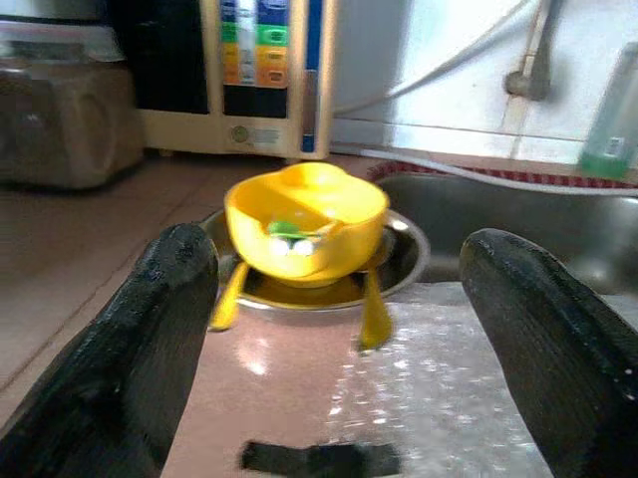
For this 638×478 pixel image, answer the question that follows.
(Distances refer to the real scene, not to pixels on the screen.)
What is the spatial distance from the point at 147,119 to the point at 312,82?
18.3cm

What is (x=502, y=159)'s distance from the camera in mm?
606

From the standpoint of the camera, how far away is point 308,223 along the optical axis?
0.322 meters

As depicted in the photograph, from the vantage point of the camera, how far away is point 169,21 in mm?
391

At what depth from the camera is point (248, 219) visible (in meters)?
0.241

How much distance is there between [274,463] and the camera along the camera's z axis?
0.169 m

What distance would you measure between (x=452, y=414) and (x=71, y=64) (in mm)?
382

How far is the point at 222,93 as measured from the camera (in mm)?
421

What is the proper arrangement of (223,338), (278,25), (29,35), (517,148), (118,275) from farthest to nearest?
(517,148) > (278,25) > (29,35) > (118,275) > (223,338)

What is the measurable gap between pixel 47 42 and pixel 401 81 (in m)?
0.416

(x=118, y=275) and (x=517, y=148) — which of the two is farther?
(x=517, y=148)

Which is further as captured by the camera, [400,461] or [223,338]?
[223,338]

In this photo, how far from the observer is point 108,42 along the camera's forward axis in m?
0.361

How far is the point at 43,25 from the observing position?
1.060 ft

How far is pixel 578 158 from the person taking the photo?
0.585 m

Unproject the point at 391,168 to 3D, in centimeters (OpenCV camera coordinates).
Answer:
(9.2, -9.3, 53.9)

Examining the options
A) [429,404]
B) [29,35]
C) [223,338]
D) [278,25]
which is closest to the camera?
[429,404]

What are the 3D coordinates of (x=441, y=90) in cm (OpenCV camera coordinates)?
(16.8, -21.1, 57.0)

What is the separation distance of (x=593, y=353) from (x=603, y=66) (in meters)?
0.649

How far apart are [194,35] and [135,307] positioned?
403 millimetres

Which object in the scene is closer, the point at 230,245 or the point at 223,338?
the point at 223,338

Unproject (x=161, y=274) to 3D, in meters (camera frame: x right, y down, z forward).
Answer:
(-0.030, 0.007, 0.075)

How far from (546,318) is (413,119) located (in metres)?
0.560
